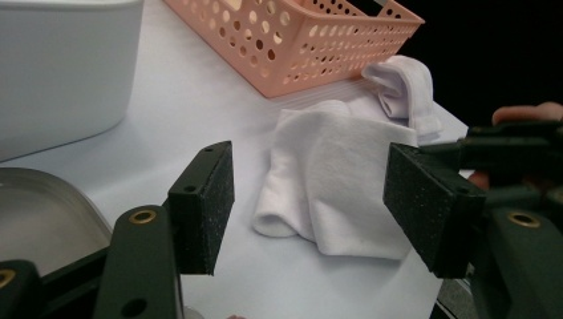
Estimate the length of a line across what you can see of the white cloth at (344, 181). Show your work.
Physical size ≈ 8.0 cm
Edge pixels: (327, 252), (361, 117)
Size in pixels = sqrt((361 - 327)^2 + (252 - 117)^2) = 139 px
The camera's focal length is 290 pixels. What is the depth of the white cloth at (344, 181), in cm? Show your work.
Distance = focal length * physical size / size in pixels = 290 * 8.0 / 139 = 16.7 cm
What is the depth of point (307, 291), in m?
0.15
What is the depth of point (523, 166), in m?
0.18
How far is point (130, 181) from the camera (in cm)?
15.4
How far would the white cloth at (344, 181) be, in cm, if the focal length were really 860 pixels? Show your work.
Distance = focal length * physical size / size in pixels = 860 * 8.0 / 139 = 49.5 cm
